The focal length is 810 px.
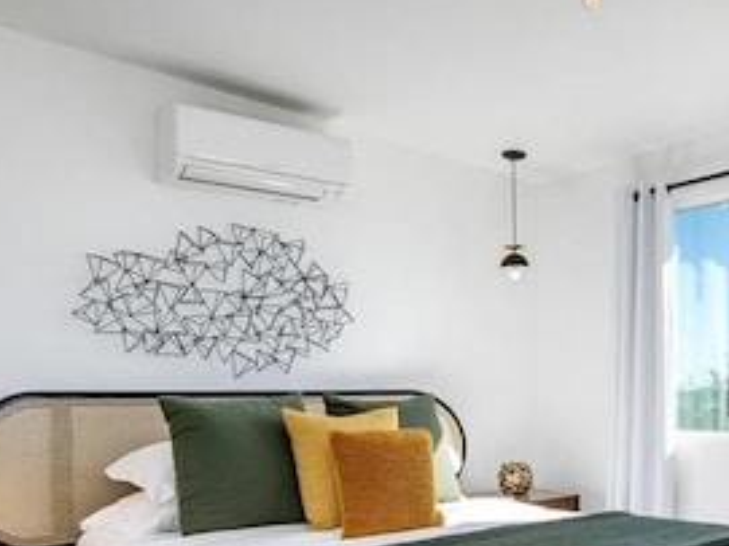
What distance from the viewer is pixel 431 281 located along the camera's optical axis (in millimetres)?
4598

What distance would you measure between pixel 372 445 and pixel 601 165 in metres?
2.57

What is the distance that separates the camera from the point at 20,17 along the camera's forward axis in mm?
3405

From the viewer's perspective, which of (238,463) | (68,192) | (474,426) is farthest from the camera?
(474,426)

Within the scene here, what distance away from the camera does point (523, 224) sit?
5053mm

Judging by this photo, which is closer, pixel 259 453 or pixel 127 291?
pixel 259 453

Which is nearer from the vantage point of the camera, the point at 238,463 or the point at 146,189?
the point at 238,463

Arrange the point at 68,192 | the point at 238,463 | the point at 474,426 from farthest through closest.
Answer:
the point at 474,426, the point at 68,192, the point at 238,463

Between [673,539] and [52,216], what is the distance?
268 centimetres

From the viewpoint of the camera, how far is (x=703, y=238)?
418 cm

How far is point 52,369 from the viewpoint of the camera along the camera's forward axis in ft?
11.3

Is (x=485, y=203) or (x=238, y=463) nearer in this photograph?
(x=238, y=463)

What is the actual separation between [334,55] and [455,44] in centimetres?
50

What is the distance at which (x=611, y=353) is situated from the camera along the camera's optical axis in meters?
4.32

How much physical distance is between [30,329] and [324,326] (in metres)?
1.29

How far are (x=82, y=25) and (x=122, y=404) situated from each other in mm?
1439

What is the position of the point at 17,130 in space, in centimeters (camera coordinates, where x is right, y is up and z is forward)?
(-128, 51, 353)

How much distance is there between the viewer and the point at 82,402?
337 centimetres

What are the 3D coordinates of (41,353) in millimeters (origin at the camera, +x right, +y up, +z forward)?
(-1221, -342, 3436)

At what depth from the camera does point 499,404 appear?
475 centimetres

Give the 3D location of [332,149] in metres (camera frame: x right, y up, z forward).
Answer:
(-0.12, 0.55, 3.99)

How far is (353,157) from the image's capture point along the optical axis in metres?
4.39

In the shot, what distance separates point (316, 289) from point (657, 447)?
193 centimetres
